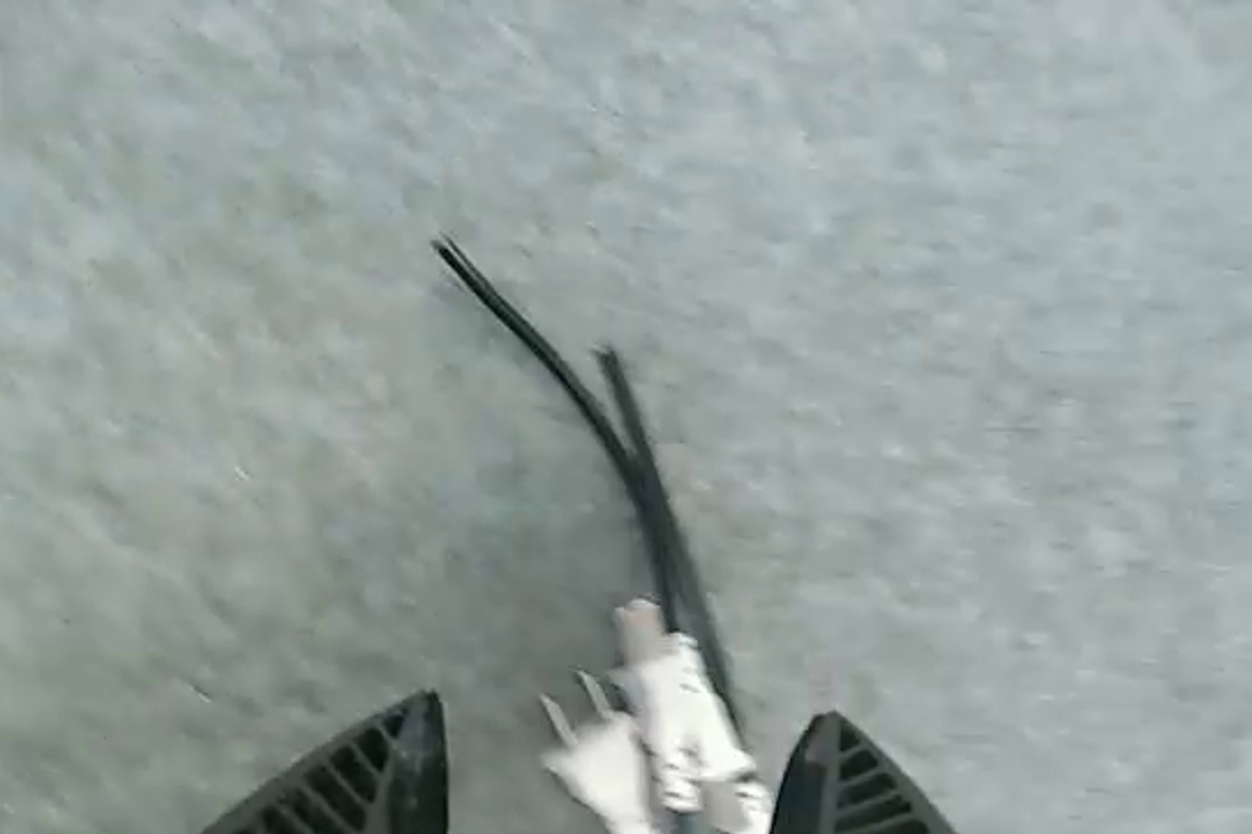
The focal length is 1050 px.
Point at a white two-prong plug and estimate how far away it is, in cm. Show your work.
Location: (597, 761)
Edge pixels: (581, 800), (641, 749)
Span in pixels = √((641 − 581)² + (800 − 749)²) = 79 px
Actual span ≈ 2.1 cm
Distance = focal length × actual span / span in pixels = 1050 × 2.1 / 79 = 27.9 cm
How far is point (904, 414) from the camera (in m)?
0.322
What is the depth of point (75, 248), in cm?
23.7
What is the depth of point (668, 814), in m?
0.274
